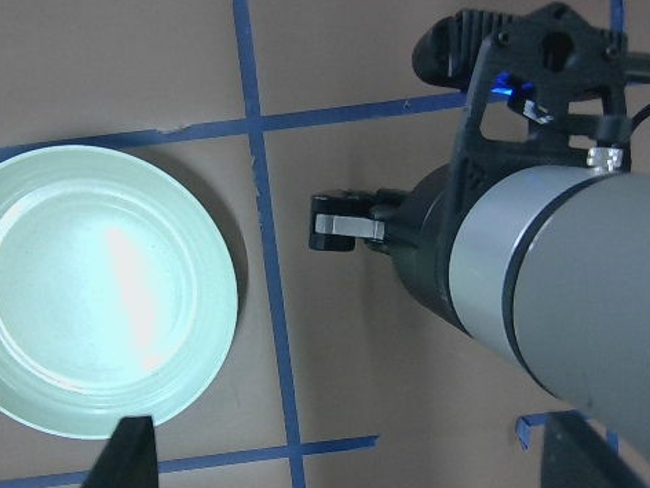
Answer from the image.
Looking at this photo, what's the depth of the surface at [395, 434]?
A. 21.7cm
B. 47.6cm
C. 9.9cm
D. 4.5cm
B. 47.6cm
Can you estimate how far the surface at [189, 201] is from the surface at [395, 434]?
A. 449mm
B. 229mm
B. 229mm
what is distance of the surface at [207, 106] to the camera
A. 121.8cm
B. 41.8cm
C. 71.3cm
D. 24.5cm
B. 41.8cm
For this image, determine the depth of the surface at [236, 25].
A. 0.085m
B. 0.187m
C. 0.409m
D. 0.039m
C. 0.409m
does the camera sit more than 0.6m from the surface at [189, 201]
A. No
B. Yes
A. No
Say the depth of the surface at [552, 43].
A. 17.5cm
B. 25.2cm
B. 25.2cm
